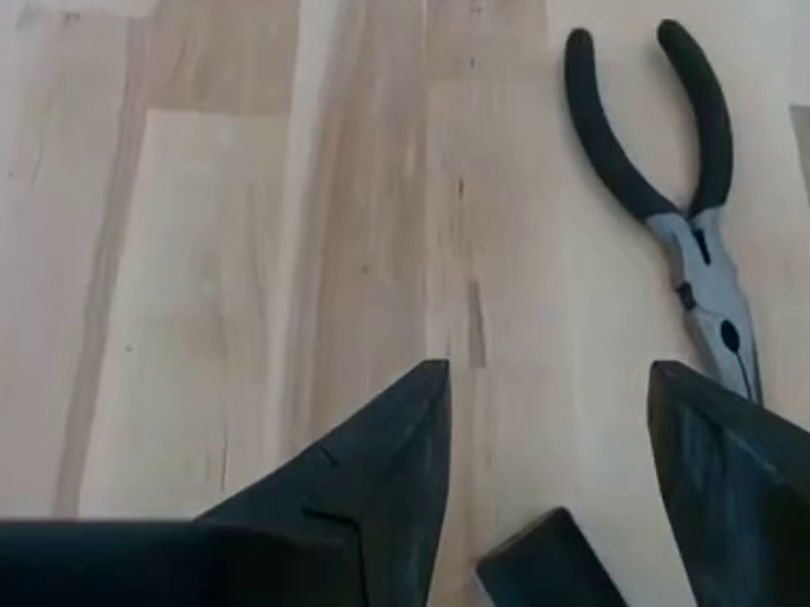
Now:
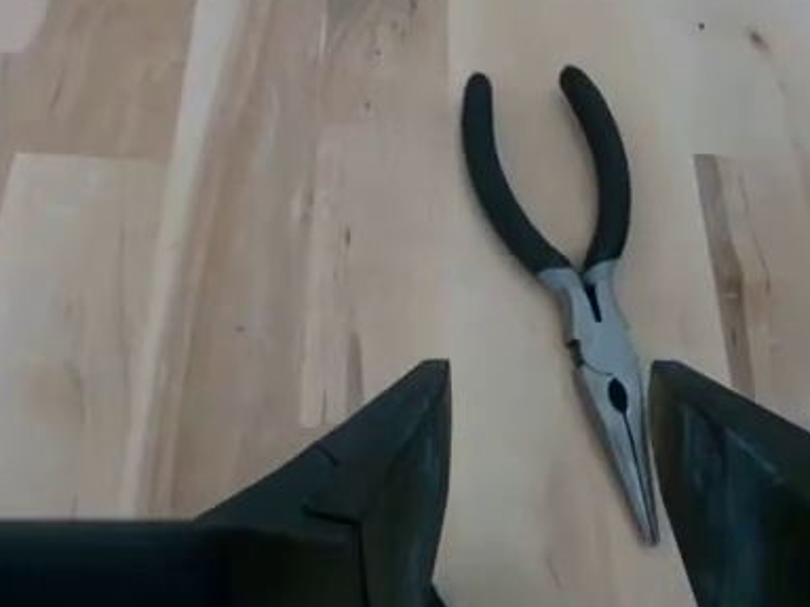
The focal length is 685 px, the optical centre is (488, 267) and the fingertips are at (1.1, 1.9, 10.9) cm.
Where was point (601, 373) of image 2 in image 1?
[713, 314]
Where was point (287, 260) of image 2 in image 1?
[405, 208]
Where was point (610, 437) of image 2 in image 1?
[724, 376]
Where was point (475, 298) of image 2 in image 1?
[585, 244]
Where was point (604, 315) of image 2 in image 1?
[713, 258]
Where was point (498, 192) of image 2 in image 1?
[604, 142]
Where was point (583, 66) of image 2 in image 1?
[680, 20]
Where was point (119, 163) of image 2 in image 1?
[243, 119]
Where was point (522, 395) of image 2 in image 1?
[634, 337]
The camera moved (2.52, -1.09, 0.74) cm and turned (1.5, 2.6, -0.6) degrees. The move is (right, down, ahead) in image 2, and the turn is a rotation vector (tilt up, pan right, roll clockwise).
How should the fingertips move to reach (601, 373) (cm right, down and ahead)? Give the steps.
In image 1: (713, 314)
Lens distortion: small
Without the rotation = (713, 314) rotated by (-1.5, -2.6, 0.6) degrees = (679, 333)
Shift in x = 679 − 601 = 78 px
Pixels from centre = 679 − 488 = 191 px
Depth = (focal length × move right − pixels from centre × move ahead) / shift = (685 × 2.52 − 191 × 0.74) / 78 = (1726.2 − 141.34) / 78 = 1584.86 / 78 = 20.3 cm
Right of the camera = (x − centre x) × depth / focal length = (601 − 488) × 20.3 / 685 = 3.3 cm
Down from the camera = (y − centre y) × depth / focal length = (373 − 267) × 20.3 / 685 = 3.1 cm
Offset = (right, down, depth) − fingertips = (3.3, 3.1, 20.3) − (1.1, 1.9, 10.9) = (2.2, 1.2, 9.4) cm
Between the fingers? no
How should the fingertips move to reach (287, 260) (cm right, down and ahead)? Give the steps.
In image 1: (405, 208)
Lens distortion: small
Without the rotation = (405, 208) rotated by (-1.5, -2.6, 0.6) degrees = (374, 225)
Shift in x = 374 − 287 = 87 px
Pixels from centre = 374 − 488 = -114 px
Depth = (focal length × move right − pixels from centre × move ahead) / shift = (685 × 2.52 − (-114) × 0.74) / 87 = (1726.2 − (-84.36)) / 87 = 1810.56 / 87 = 20.8 cm
Right of the camera = (x − centre x) × depth / focal length = (287 − 488) × 20.8 / 685 = -6.1 cm
Down from the camera = (y − centre y) × depth / focal length = (260 − 267) × 20.8 / 685 = -0.2 cm
Offset = (right, down, depth) − fingertips = (-6.1, -0.2, 20.8) − (1.1, 1.9, 10.9) = (-7.2, -2.1, 9.9) cm
Between the fingers? no
